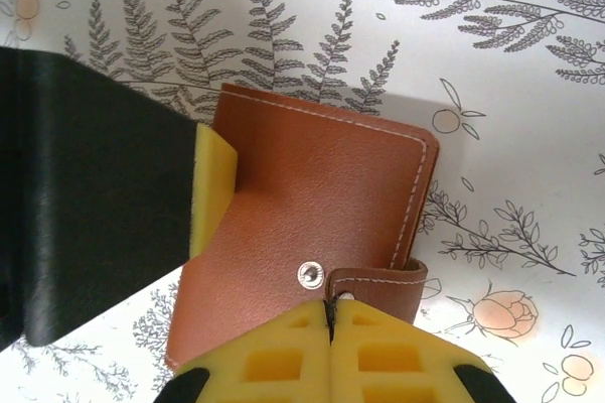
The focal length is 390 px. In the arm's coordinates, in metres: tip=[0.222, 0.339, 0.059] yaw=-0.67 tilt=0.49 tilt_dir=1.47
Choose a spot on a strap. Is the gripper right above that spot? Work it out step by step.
Strap: at (393, 291)
Where the gripper would land: (364, 268)
Gap right in the image ≈ 0.012 m
Gap up in the image ≈ 0.002 m
Image right, in the arm's axes = (cos(yaw), sin(yaw)) = (cos(-0.67), sin(-0.67)) = (0.784, -0.621)
Image up, in the arm's axes = (-sin(yaw), cos(yaw)) = (0.621, 0.784)
Move = gap right × image right + gap up × image up = 0.012 × (0.784, -0.621) + 0.002 × (0.621, 0.784) = (0.011, -0.006) m
New position = tip + move = (0.222, 0.339) + (0.011, -0.006) = (0.233, 0.333) m
Length of the move = √(0.011² + (-0.006)²) = 0.013 m
Lined up (within 0.02 m)? 0.013 < 0.02, so yes
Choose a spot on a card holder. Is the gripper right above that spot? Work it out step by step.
Card holder: at (320, 221)
Where the gripper would land: (364, 268)
Gap right in the image ≈ -0.011 m
Gap up in the image ≈ 0.019 m
Image right, in the arm's axes = (cos(yaw), sin(yaw)) = (cos(-0.67), sin(-0.67)) = (0.784, -0.621)
Image up, in the arm's axes = (-sin(yaw), cos(yaw)) = (0.621, 0.784)
Move = gap right × image right + gap up × image up = -0.011 × (0.784, -0.621) + 0.019 × (0.621, 0.784) = (0.003, 0.022) m
New position = tip + move = (0.222, 0.339) + (0.003, 0.022) = (0.225, 0.361) m
Length of the move = √(0.003² + 0.022²) = 0.022 m
Lined up (within 0.02 m)? 0.022 ≥ 0.02, so no
